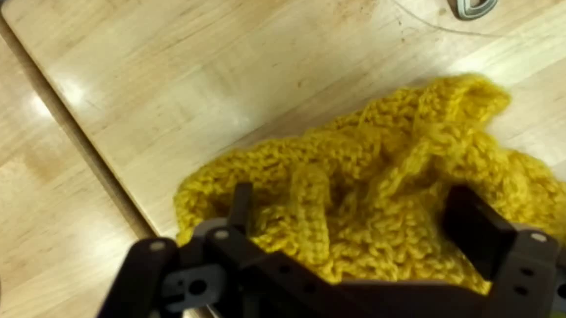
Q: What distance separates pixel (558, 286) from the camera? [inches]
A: Around 4.3 inches
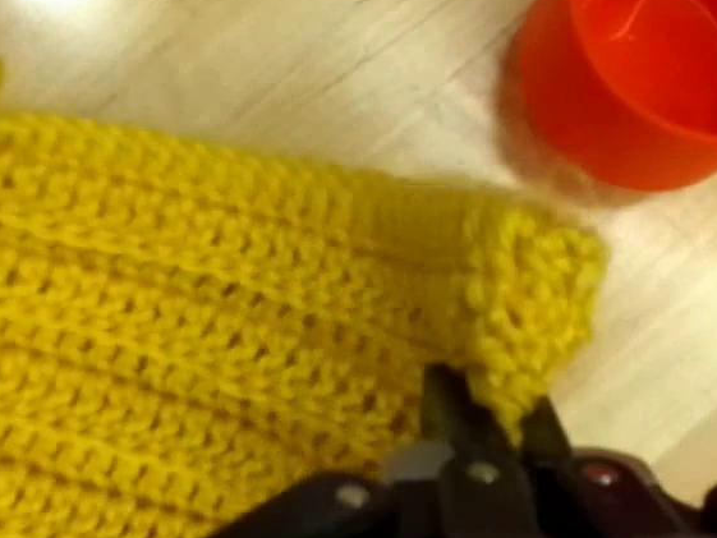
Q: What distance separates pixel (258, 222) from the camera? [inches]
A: Around 8.4 inches
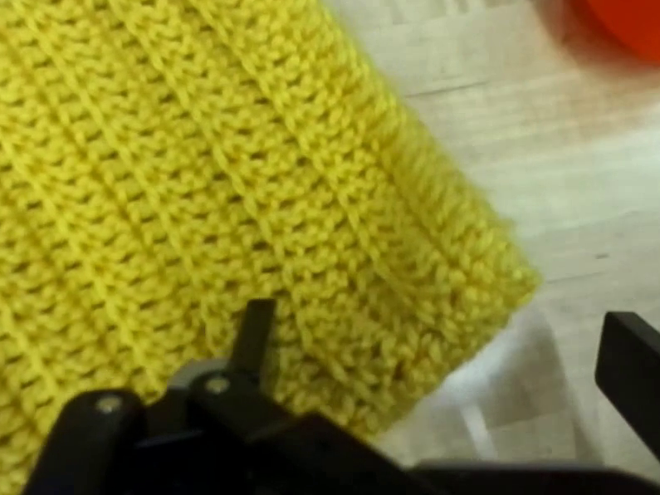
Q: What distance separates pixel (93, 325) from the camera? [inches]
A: Around 6.1 inches
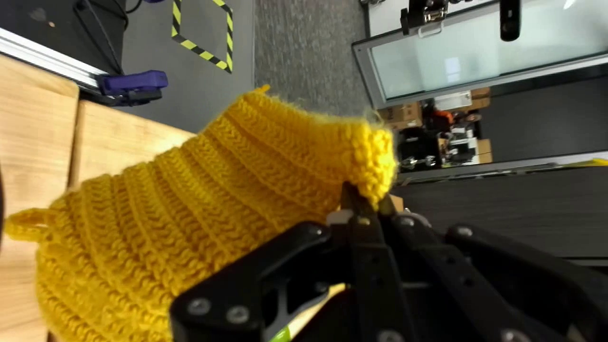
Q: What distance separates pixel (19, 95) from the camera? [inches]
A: Around 12.0 inches
